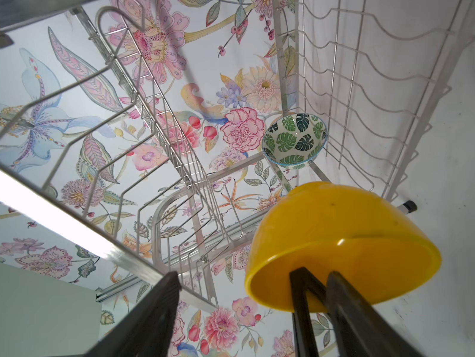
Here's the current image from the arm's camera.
1. For alignment with the green-leaf bowl located at [294, 140], is a left correction of the hand required? Write 1 for yes and 0 for no.
0
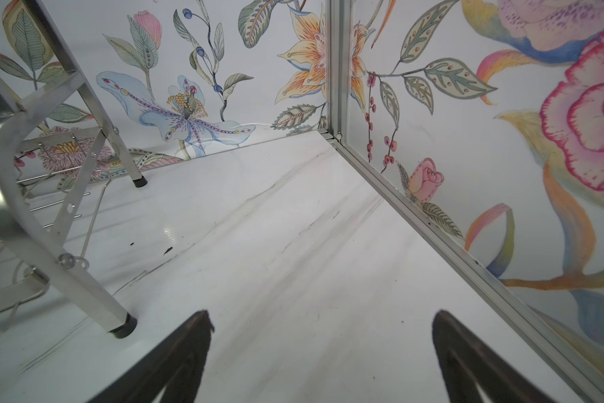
2. For alignment with the rack leg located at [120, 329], is a left correction of the hand required? Write 1 for yes and 0 for no.
1
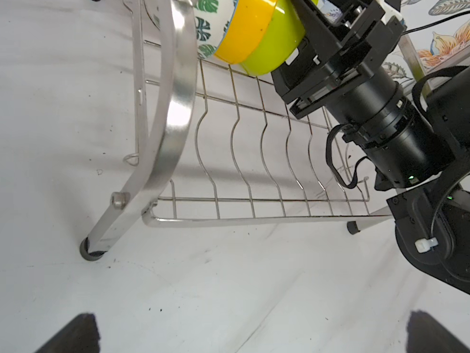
3. For alignment with the lime green bowl located at [276, 35], is a left correction of the hand required? Write 1 for yes and 0 for no.
0
